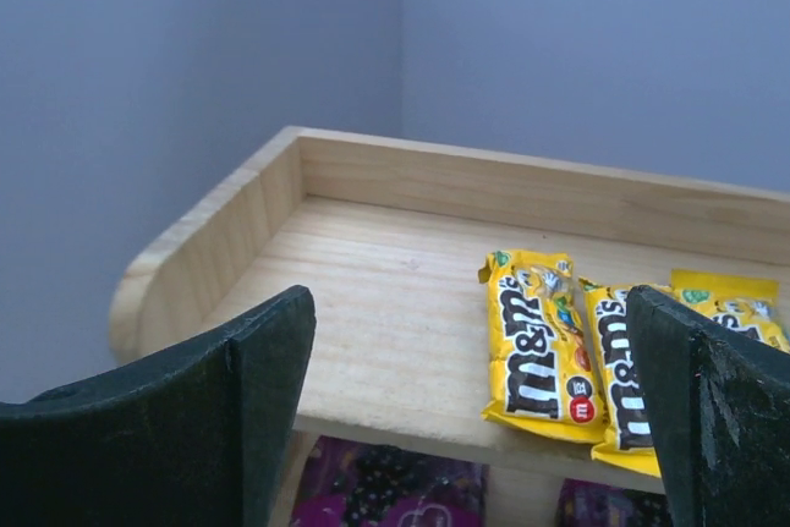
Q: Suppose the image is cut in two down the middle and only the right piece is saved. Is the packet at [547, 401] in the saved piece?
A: yes
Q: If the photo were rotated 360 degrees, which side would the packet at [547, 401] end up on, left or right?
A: right
